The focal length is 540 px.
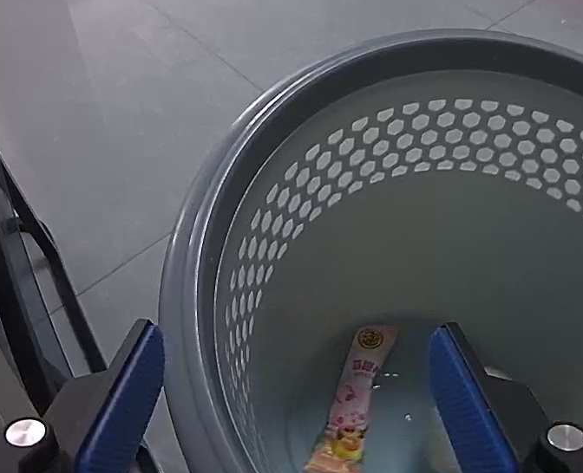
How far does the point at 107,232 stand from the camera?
1.057 m

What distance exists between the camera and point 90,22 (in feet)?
4.759

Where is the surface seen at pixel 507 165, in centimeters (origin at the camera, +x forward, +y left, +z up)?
(28.5, -12.3, 3.9)

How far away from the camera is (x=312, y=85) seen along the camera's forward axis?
0.687 feet

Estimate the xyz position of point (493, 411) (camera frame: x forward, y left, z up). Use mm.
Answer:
(84, -35, -31)

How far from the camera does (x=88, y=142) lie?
1189mm

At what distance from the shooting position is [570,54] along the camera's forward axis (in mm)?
225

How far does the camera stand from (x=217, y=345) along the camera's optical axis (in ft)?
0.546

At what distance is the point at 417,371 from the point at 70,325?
0.747 metres

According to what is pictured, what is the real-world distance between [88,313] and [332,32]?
0.984 metres

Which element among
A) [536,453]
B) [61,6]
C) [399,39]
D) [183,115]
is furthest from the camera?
[61,6]

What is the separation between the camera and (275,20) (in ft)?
4.715

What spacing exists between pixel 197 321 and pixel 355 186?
5.78 inches

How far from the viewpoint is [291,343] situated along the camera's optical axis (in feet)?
1.027

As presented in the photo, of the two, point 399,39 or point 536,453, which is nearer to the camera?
point 536,453

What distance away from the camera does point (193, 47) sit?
1372 millimetres

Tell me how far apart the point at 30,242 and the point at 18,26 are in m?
0.895

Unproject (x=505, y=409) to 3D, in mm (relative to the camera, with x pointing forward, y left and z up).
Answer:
(84, -37, -31)

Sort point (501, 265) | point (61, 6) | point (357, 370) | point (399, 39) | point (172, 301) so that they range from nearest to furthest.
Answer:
point (172, 301) → point (399, 39) → point (501, 265) → point (357, 370) → point (61, 6)

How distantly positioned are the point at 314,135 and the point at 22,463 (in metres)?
0.187

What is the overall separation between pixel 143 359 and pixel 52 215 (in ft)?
3.572

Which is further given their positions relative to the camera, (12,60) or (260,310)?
(12,60)
